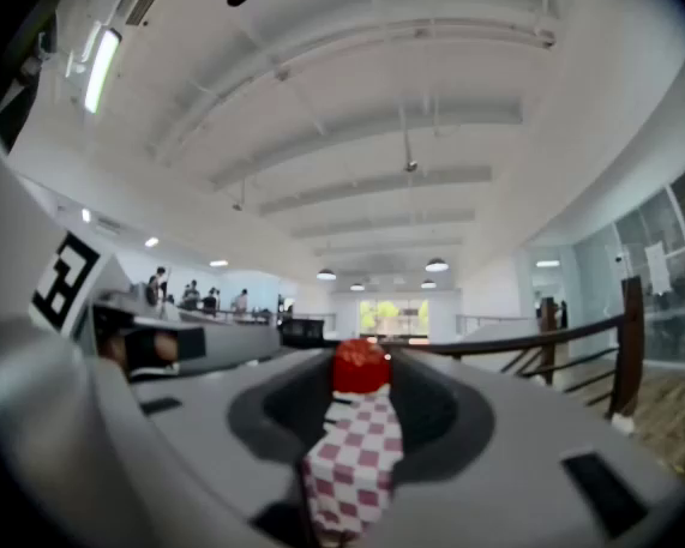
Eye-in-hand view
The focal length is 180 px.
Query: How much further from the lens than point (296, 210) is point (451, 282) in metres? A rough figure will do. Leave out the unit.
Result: 1.9
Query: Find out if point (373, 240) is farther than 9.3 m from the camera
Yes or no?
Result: No.
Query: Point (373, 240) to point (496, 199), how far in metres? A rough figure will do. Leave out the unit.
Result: 4.0
